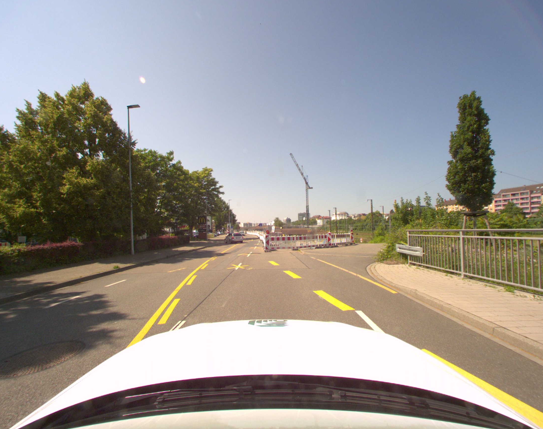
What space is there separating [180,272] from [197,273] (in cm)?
94

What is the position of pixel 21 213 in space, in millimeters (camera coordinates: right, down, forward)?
(-12878, -18, 12018)

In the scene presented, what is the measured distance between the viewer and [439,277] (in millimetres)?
6730

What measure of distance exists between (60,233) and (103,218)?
2.89m

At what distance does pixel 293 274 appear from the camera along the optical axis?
7.99m

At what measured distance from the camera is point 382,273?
764cm

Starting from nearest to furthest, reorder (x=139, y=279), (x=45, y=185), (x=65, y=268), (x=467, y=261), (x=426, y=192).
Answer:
(x=467, y=261), (x=139, y=279), (x=65, y=268), (x=45, y=185), (x=426, y=192)

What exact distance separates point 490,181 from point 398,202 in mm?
23067

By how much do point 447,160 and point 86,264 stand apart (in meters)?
16.2

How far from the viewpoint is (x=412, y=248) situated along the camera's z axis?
878 cm

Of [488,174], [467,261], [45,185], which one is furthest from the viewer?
[45,185]

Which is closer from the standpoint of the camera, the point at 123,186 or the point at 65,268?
the point at 65,268

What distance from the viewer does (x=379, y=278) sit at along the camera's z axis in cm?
704

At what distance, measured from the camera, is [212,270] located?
897 cm

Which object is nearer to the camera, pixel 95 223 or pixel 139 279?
pixel 139 279

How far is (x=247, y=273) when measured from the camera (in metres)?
8.31

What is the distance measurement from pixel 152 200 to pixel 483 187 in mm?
19726

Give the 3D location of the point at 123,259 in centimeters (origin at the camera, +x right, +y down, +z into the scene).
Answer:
(-860, 256, 1351)

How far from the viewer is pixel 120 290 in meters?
6.33

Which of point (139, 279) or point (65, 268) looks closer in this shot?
point (139, 279)

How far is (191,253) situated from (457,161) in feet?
53.7

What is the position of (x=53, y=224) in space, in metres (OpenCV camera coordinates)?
(-13.02, 0.60, 13.92)

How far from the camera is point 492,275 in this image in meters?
5.98
